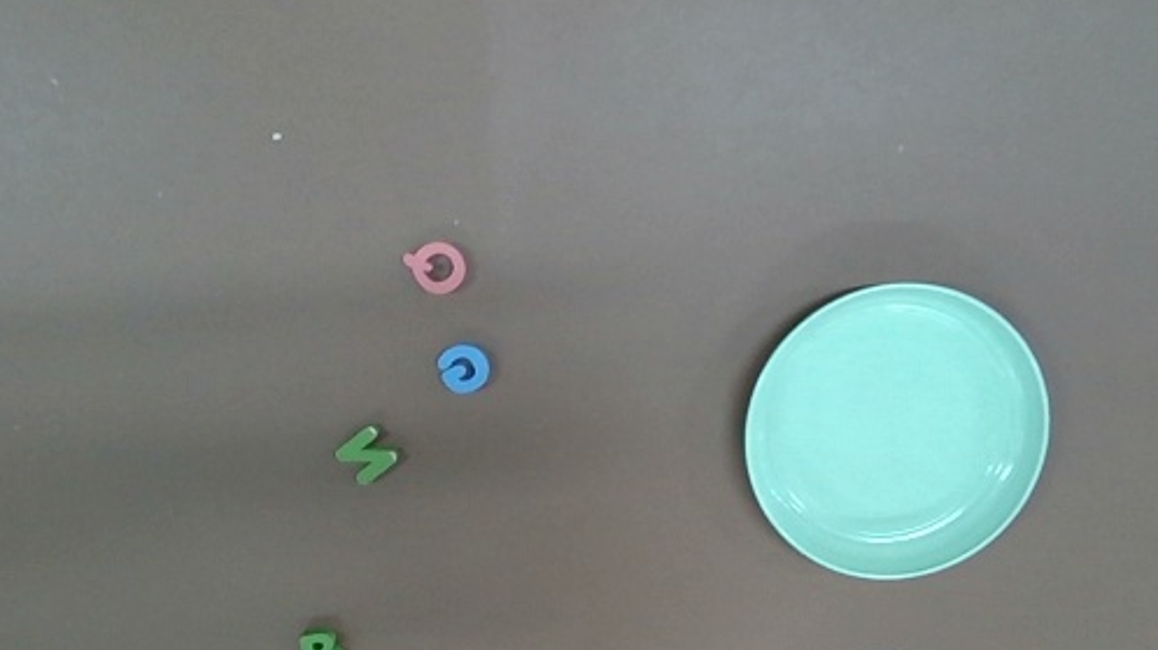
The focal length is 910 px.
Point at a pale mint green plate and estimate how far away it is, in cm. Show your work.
Pixel: (898, 420)
Opposite edges: (746, 431), (1047, 431)
Size in pixels = 1047 - 746 = 301 px
True size: about 19.6 cm
Depth = focal length * true size / size in pixels = 910 * 19.6 / 301 = 59.3 cm
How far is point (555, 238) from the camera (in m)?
0.57
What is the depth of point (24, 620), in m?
0.60
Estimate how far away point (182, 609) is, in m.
0.61
